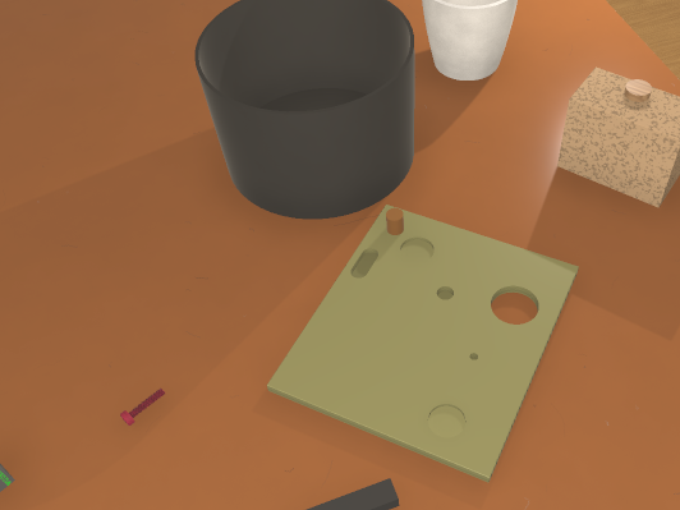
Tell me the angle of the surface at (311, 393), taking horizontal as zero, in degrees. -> 0
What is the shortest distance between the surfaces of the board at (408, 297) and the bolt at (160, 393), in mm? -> 76
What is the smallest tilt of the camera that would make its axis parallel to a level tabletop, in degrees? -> 49
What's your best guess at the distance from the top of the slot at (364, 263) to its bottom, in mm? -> 6
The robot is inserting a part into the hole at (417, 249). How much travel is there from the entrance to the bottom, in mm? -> 4
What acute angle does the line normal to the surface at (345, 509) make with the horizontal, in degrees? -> 90
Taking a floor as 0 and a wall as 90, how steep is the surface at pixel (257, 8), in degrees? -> 90
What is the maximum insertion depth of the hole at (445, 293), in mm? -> 7
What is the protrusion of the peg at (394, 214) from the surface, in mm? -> 18
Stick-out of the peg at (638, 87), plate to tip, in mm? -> 7
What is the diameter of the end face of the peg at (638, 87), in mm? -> 22
